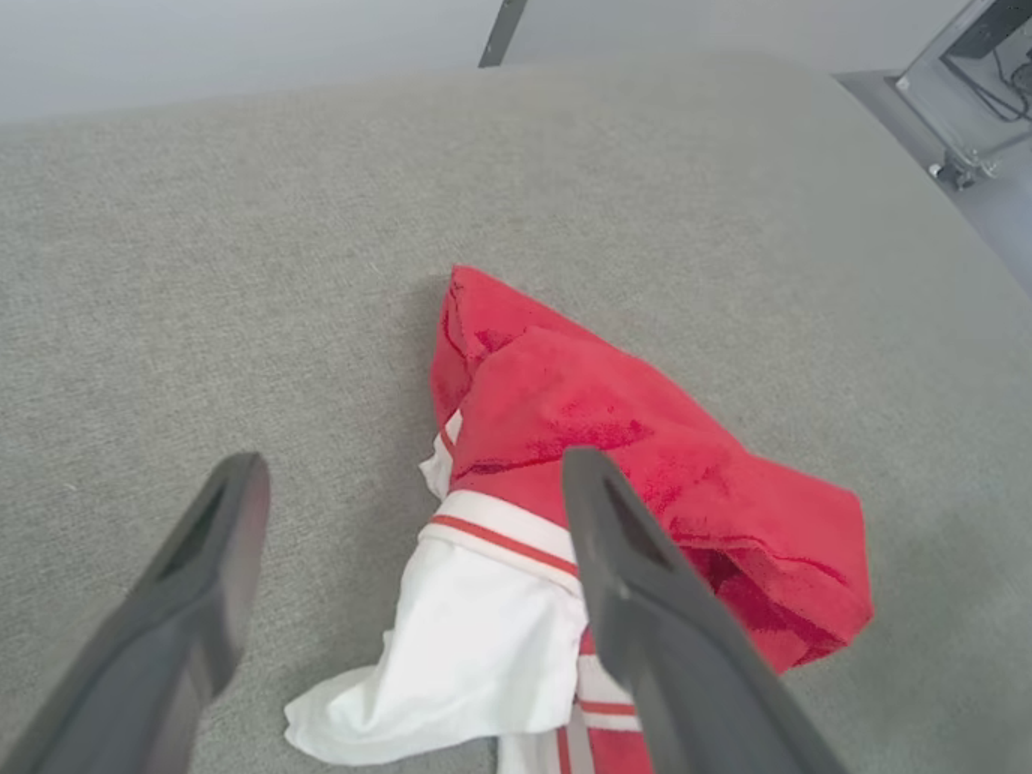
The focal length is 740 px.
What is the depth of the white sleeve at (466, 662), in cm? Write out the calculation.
Real size ~ 7.4 cm
Endpoints: (389, 761), (535, 576)
Apparent size = sqrt((535 - 389)**2 + (761 - 576)**2) = 236 px
Depth = focal length * real size / apparent size = 740 * 7.4 / 236 = 23.2 cm
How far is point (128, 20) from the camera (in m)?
0.515
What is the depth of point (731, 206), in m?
0.476
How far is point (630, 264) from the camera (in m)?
0.412
